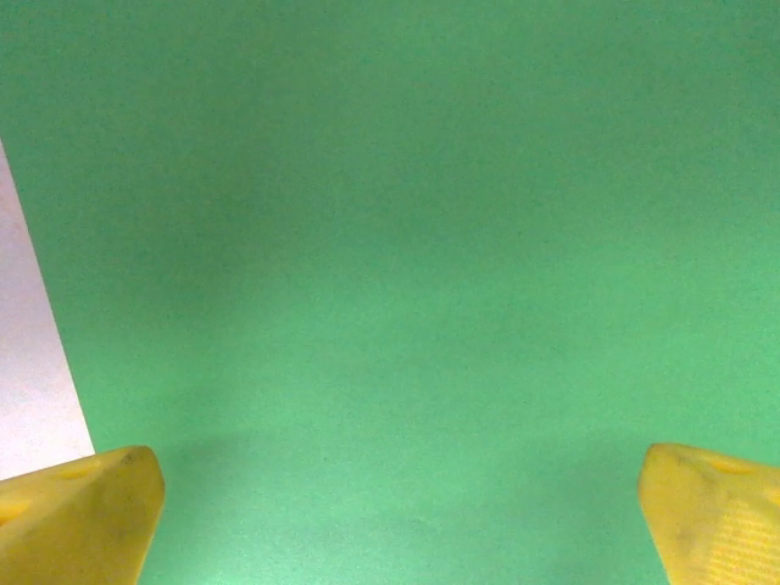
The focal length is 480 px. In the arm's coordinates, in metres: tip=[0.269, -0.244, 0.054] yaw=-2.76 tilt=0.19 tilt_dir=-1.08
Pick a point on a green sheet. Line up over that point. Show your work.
Green sheet: at (399, 265)
Where the gripper would land: (400, 381)
Error right in the picture ~ 0.000 m
Error up in the picture ~ 0.033 m
Picture right, in the arm's axes = (cos(yaw), sin(yaw)) = (cos(-2.76), sin(-2.76)) = (-0.928, -0.372)
Picture up, in the arm's axes = (-sin(yaw), cos(yaw)) = (0.372, -0.928)
Move = error right * picture right + error up * picture up = 0.000 * (-0.928, -0.372) + 0.033 * (0.372, -0.928) = (0.012, -0.031) m
Target = tip + move = (0.269, -0.244) + (0.012, -0.031) = (0.281, -0.275) m
Length of the move = sqrt(0.012**2 + (-0.031)**2) = 0.033 m
Lined up to begin with (within 0.02 m)? 0.033 >= 0.02, so no
